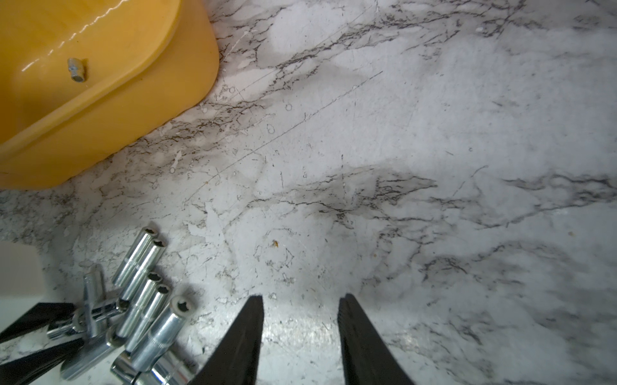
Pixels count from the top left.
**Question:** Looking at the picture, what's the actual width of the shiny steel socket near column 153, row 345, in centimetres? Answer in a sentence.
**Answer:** The physical width of the shiny steel socket near column 153, row 345 comes out to 1.9 centimetres.

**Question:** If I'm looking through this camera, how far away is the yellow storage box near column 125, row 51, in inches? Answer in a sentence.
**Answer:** Relative to the camera, the yellow storage box near column 125, row 51 sits at a depth of 8.3 inches.

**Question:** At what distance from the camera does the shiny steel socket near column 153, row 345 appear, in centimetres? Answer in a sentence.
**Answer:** The camera sees the shiny steel socket near column 153, row 345 at a depth of 15.6 centimetres.

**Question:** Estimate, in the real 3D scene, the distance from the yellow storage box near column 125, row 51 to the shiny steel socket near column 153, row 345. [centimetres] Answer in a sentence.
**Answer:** The shiny steel socket near column 153, row 345 lies at a distance from the yellow storage box near column 125, row 51 of about 24.6 centimetres.

